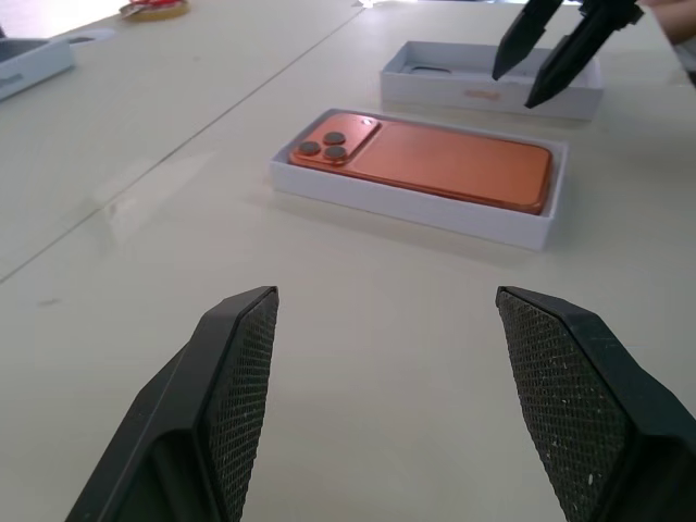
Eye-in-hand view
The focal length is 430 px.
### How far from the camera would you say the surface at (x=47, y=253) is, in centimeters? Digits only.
26.5

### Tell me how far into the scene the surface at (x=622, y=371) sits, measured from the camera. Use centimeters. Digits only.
6.4

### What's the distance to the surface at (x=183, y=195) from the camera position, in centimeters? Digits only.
30.4

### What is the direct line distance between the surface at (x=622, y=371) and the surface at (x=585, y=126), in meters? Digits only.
0.345

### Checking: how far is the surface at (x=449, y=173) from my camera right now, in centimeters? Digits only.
25.9

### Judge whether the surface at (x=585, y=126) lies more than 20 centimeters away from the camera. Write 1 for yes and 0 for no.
1

